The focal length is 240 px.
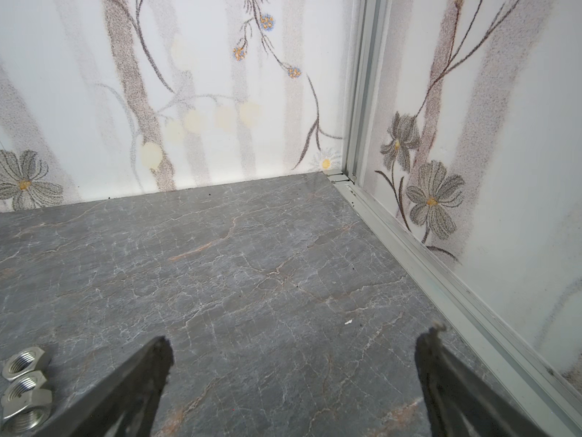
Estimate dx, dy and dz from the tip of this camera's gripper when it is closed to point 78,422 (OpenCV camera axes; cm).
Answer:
(-5.5, 0.2, -3.2)

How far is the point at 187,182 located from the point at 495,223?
0.483 metres

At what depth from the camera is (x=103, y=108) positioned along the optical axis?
38.4cm

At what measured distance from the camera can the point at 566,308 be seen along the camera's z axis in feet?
0.772

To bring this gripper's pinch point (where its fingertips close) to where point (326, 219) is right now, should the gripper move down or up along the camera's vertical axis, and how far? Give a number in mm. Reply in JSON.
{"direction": "up", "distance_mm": 47}

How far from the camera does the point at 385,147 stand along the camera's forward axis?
0.445m

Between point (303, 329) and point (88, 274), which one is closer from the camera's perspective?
point (303, 329)

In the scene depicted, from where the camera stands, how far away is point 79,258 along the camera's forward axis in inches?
12.42

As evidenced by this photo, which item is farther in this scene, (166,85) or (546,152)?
(166,85)

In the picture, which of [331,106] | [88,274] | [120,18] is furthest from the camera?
[331,106]

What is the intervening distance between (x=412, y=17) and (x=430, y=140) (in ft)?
0.553

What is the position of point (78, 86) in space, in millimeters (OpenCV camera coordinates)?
(-324, -186, 362)

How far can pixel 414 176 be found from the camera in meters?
0.391

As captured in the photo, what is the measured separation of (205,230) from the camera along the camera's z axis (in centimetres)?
35.5

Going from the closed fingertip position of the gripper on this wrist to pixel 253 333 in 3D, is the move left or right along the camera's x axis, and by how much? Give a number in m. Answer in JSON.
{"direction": "left", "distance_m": 0.034}

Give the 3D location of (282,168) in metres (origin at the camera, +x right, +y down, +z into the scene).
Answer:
(-0.017, -0.099, 0.523)

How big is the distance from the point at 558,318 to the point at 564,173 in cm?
13.0

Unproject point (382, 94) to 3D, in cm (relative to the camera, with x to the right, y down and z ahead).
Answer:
(16.1, -20.4, 43.3)

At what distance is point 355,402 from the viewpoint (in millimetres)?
187

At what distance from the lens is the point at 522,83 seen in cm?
23.7

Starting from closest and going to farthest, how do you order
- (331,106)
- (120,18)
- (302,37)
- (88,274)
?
(88,274) < (120,18) < (302,37) < (331,106)

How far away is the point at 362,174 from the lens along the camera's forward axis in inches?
20.73

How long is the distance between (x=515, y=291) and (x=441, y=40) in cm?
29.4

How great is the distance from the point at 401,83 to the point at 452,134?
12.4 centimetres

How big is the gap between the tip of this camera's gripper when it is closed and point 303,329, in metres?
0.147

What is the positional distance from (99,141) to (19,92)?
0.351 ft

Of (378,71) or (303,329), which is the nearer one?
(303,329)
